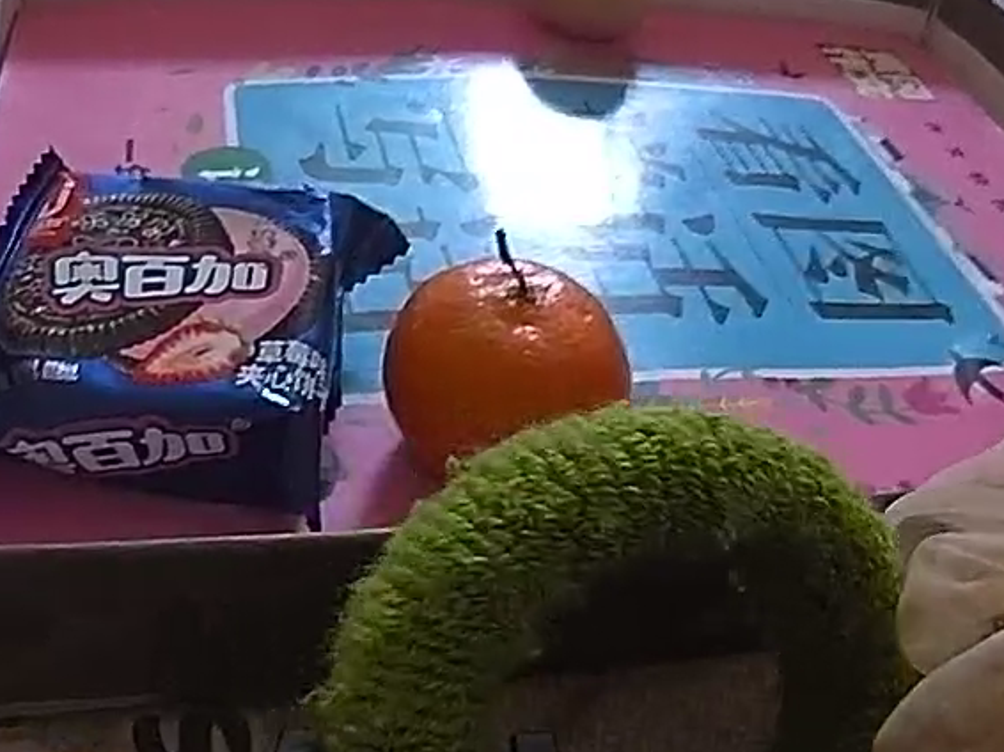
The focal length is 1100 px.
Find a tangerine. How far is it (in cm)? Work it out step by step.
Position in the image: (499, 341)
Opposite edges: (386, 391), (600, 300)
Apparent size = sqrt((600 - 386)**2 + (391 - 300)**2) = 233 px
Physical size ~ 3.6 cm
Distance = focal length * physical size / apparent size = 1100 * 3.6 / 233 = 17.0 cm
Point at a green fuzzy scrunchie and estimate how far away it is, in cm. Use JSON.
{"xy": [449, 612], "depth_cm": 10.4}
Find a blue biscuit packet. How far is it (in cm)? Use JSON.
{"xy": [144, 332], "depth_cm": 15.9}
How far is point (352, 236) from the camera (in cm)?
18.7
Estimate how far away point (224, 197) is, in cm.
17.7
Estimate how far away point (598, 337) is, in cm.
16.6
